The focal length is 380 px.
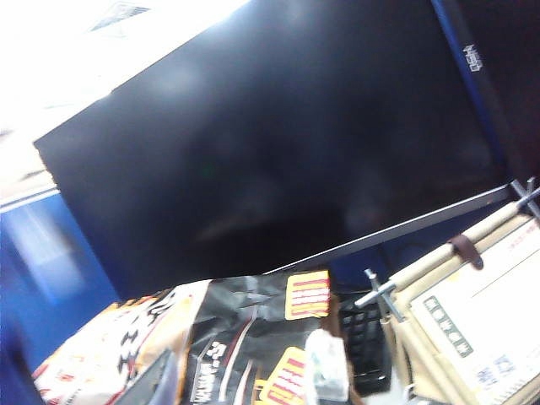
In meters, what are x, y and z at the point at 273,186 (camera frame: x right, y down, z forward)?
(-0.002, -0.021, 0.558)

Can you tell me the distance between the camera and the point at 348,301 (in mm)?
587

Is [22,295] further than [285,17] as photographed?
Yes

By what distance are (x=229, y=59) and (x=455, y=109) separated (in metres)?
0.293

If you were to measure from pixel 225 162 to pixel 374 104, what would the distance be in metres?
0.223

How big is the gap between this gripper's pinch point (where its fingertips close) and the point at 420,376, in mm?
340

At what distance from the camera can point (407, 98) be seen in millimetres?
471

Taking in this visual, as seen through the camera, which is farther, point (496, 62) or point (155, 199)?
point (155, 199)

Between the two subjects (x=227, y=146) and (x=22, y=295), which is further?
(x=22, y=295)

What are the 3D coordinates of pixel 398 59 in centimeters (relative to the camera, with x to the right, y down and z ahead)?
(14.8, -16.9, 46.0)

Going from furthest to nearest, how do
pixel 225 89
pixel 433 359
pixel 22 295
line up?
1. pixel 22 295
2. pixel 225 89
3. pixel 433 359

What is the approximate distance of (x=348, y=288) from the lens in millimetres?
635

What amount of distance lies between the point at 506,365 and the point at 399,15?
38.2cm

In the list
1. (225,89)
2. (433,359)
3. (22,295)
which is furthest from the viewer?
(22,295)

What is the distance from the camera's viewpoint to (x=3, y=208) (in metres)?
0.788

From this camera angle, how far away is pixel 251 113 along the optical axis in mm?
533

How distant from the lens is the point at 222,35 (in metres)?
0.513

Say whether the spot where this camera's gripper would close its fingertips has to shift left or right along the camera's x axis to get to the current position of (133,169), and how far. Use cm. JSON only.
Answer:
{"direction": "left", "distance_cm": 21.5}

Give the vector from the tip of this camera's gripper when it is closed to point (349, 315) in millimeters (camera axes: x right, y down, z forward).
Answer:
(116, 127, 453)

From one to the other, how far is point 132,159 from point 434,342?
1.597 feet

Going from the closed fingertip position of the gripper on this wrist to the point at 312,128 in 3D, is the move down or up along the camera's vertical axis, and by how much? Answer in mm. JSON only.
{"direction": "up", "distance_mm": 135}

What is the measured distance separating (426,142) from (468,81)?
82mm

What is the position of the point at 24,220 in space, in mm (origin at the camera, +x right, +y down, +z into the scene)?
(-529, 41, 816)

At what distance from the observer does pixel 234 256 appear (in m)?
0.602

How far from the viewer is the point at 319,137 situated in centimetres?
51.9

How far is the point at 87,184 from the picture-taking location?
2.105 ft

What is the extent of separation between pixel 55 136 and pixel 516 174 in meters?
0.672
